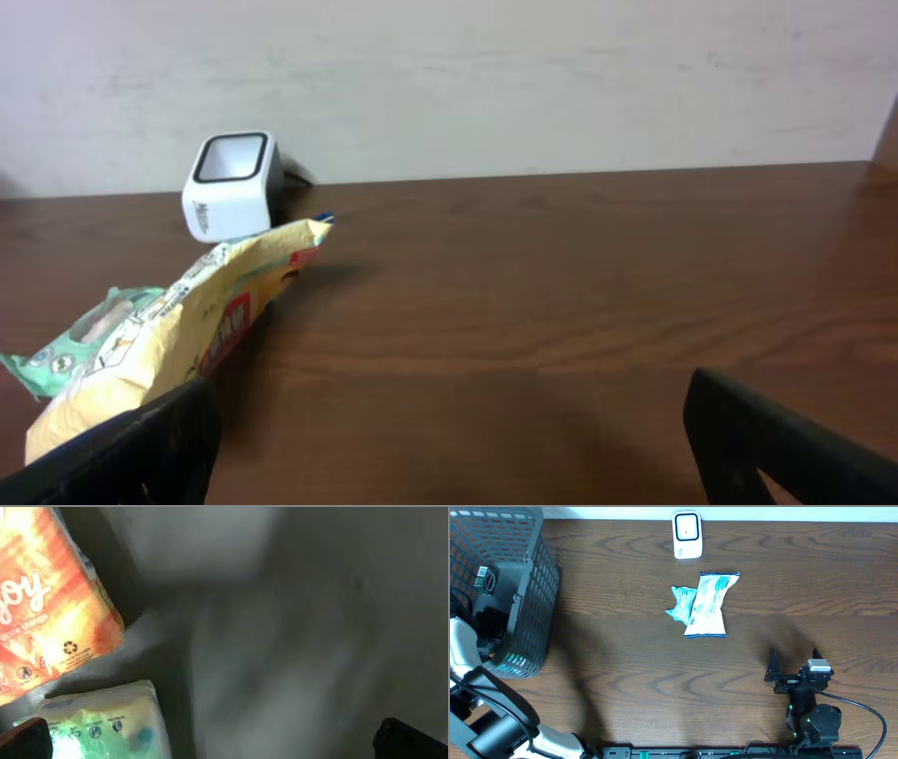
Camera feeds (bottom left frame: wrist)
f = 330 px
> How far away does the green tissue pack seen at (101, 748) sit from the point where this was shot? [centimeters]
Roughly 12.4 centimeters
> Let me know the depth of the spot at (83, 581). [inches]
Roughly 4.4 inches
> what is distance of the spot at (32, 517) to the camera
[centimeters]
Roughly 10.4 centimeters
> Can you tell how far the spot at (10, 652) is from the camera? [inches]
Roughly 4.2 inches
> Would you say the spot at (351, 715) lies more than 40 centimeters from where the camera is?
No
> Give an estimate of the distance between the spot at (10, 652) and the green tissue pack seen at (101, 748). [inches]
Roughly 1.9 inches
